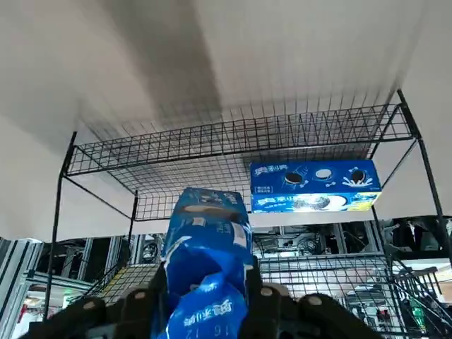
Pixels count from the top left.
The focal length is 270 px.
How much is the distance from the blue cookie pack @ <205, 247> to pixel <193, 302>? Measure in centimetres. 2.6 centimeters.
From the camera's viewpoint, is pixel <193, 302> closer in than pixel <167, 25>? Yes.
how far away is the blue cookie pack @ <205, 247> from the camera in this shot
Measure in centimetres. 13.7 centimeters.
